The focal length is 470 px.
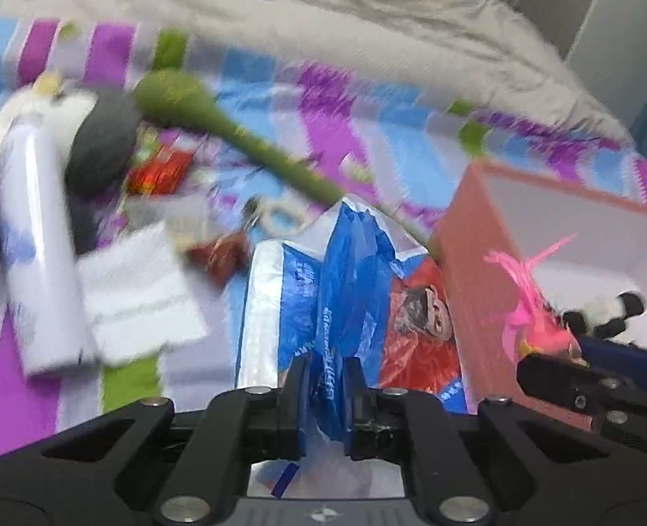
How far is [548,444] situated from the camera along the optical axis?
79 millimetres

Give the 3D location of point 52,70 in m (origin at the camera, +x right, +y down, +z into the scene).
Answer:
(-0.383, -0.270, 0.549)

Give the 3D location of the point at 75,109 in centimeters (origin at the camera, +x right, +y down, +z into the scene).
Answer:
(-23.8, -14.7, 39.4)

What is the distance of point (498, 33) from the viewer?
3.580ft

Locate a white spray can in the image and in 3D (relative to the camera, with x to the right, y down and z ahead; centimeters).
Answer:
(37,248), at (-21.1, -1.1, 30.5)

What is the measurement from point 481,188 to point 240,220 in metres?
0.24

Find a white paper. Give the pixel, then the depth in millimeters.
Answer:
(145, 292), 386 millimeters

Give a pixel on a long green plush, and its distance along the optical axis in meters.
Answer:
(233, 128), 0.552 meters

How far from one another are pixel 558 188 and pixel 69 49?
0.67 meters

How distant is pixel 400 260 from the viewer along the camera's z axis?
7.90 inches

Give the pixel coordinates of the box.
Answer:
(460, 267)

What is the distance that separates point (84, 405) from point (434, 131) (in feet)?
2.01

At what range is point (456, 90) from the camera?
737 millimetres

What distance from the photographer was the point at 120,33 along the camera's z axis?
574 millimetres

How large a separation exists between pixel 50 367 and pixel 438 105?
673 millimetres

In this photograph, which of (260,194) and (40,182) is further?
(260,194)

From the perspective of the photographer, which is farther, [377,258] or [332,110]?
[332,110]

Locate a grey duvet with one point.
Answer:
(328,7)

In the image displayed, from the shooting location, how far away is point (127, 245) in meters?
0.39

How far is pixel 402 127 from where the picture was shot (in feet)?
2.25

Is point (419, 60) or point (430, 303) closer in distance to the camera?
point (430, 303)

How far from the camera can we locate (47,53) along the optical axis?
543 millimetres
